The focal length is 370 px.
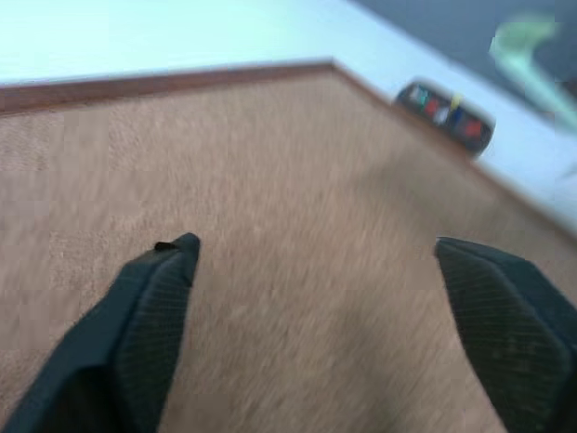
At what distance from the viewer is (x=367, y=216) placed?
0.644 ft

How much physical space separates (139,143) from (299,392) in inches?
5.11

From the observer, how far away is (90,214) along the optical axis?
133mm

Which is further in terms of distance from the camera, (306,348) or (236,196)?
(236,196)

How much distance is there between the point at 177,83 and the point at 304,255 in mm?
145

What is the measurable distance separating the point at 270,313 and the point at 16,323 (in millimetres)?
76

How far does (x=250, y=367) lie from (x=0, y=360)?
66mm

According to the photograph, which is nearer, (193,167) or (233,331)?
(233,331)

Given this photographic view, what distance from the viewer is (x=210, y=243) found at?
5.64 inches

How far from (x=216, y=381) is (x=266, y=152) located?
5.09 inches

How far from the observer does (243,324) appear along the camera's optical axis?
123mm

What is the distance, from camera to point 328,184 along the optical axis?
8.05 inches

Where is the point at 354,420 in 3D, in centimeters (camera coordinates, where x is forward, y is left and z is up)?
(11.3, -2.1, -6.4)

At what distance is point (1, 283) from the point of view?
10.5 cm

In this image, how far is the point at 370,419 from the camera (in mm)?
115

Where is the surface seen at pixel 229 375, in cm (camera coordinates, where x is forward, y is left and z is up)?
(10.9, 1.8, -4.8)

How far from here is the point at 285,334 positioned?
12.6 centimetres

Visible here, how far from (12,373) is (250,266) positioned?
0.08m

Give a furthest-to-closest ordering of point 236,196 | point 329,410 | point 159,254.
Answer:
point 236,196, point 329,410, point 159,254

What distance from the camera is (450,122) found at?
0.34 metres

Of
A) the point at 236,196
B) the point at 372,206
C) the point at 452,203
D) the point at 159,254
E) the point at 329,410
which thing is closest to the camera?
the point at 159,254

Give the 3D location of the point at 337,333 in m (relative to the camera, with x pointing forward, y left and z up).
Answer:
(0.134, -0.018, -0.043)
